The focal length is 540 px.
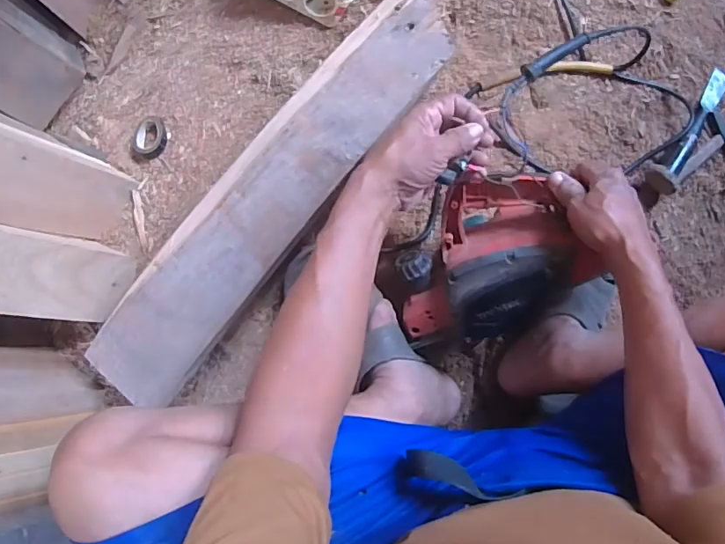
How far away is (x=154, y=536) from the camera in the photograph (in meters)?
0.350

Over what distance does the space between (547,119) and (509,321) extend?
274 millimetres

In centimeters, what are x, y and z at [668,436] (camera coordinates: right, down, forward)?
(22.9, 13.5, 35.7)

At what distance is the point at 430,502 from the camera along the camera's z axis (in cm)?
42.9

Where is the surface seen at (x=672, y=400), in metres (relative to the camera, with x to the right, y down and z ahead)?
(0.234, 0.107, 0.364)

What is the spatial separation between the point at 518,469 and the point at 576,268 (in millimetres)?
223

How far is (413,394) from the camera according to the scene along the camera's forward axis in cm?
58.5

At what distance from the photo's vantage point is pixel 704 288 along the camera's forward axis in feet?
2.155

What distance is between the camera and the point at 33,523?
1.713 ft

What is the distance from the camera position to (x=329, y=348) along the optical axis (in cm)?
42.5

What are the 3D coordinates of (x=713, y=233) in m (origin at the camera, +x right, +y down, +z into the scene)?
(0.499, -0.043, 0.660)

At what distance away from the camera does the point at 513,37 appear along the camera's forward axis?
63.0 centimetres

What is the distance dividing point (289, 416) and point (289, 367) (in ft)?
0.128

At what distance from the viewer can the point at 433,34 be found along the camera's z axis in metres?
0.553

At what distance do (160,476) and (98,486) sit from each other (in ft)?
0.168

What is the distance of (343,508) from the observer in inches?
16.78
